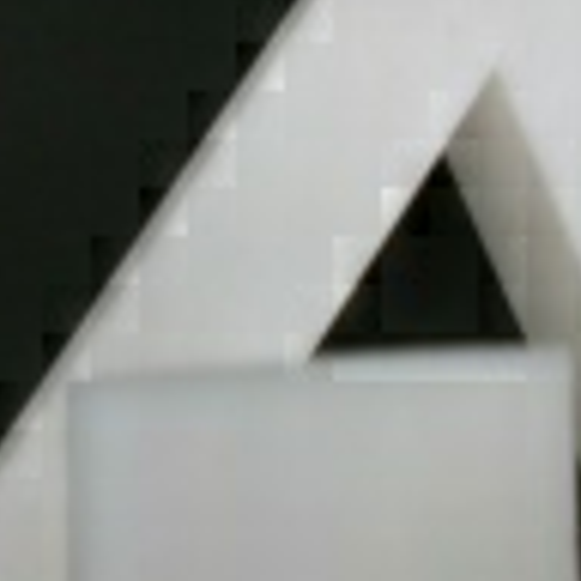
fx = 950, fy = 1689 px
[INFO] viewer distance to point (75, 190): 14.9 cm.
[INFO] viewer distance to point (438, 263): 16.4 cm.
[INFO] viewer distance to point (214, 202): 12.5 cm.
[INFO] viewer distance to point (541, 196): 14.0 cm.
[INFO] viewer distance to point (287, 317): 12.8 cm.
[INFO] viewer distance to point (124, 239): 15.1 cm.
